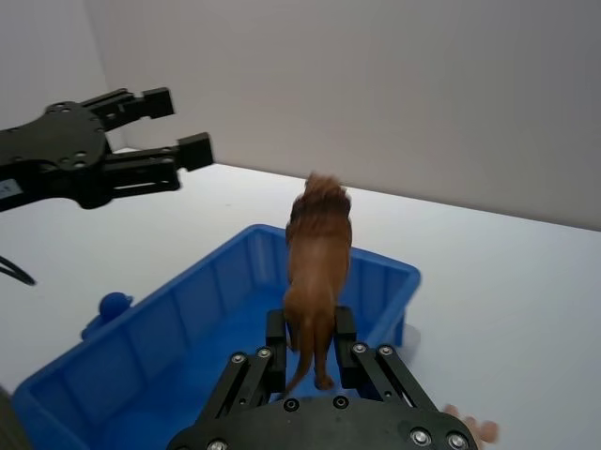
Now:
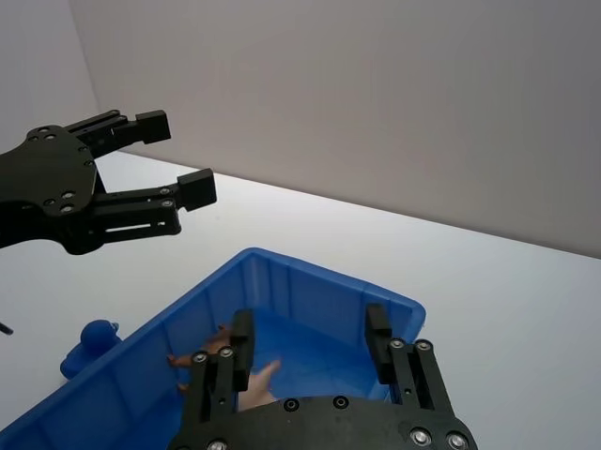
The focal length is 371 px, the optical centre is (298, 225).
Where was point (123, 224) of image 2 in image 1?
[129, 182]
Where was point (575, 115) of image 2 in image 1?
[570, 90]
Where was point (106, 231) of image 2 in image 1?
[114, 188]
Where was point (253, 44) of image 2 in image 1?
[255, 35]
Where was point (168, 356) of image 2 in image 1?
[178, 322]
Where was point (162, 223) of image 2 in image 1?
[165, 181]
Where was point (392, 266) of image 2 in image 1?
[393, 244]
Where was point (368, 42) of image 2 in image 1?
[366, 28]
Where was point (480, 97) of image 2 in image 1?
[476, 77]
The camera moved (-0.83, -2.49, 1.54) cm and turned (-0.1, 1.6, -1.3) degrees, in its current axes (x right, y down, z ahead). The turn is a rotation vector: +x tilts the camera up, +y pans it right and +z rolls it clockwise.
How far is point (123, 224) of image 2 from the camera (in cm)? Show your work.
Match in image 1: (129, 182)
Lens distortion: small
Without the rotation = (129, 182) rotated by (0.1, -1.6, 1.3) degrees = (117, 177)
Disparity in y = 177 − 224 = -47 px
Pixels from centre = 177 − 225 = -48 px
Depth = (focal length × move down − pixels from centre × move ahead) / disparity = (371 × (-2.49) − (-48) × 1.54) / (-47) = (-923.79 − (-73.92)) / (-47) = -849.87 / (-47) = 18.1 cm
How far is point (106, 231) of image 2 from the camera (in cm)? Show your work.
Match in image 1: (114, 188)
Lens distortion: small
Without the rotation = (114, 188) rotated by (0.1, -1.6, 1.3) degrees = (102, 182)
Disparity in y = 182 − 231 = -49 px
Pixels from centre = 182 − 225 = -43 px
Depth = (focal length × move down − pixels from centre × move ahead) / disparity = (371 × (-2.49) − (-43) × 1.54) / (-49) = (-923.79 − (-66.22)) / (-49) = -857.57 / (-49) = 17.5 cm
